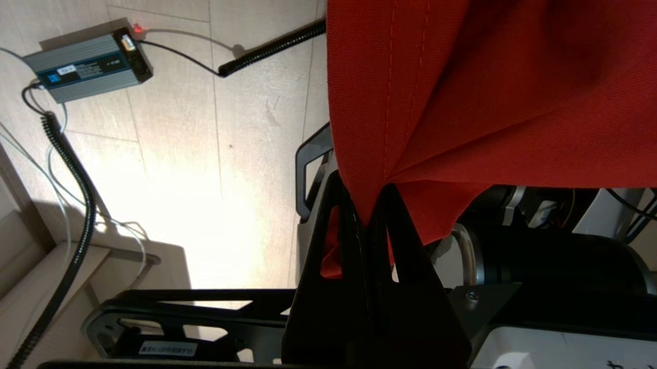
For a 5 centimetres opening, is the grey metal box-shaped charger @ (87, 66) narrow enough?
No.
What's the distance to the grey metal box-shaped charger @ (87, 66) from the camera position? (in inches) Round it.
29 inches.
